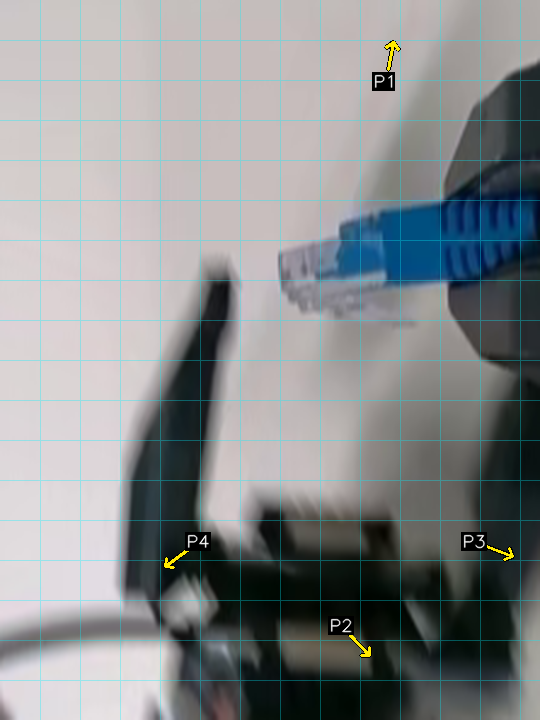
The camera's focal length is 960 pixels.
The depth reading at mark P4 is 22.0cm.
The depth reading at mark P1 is 22.0cm.
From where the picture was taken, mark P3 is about 20.5cm away.
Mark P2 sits 21.1cm from the camera.
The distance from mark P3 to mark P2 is 3.8cm.
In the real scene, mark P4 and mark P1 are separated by 13.1cm, point to point.
